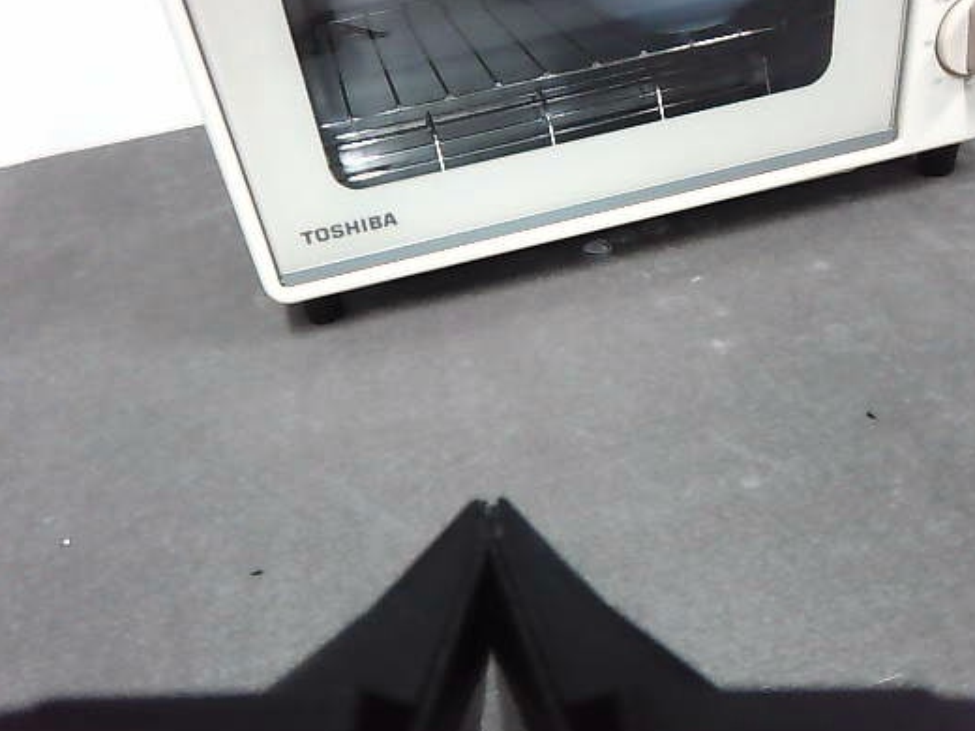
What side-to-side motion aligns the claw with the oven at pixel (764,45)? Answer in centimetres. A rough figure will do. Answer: 11 cm to the right
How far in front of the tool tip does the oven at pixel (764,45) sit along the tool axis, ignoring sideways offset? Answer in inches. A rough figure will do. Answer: 11 in
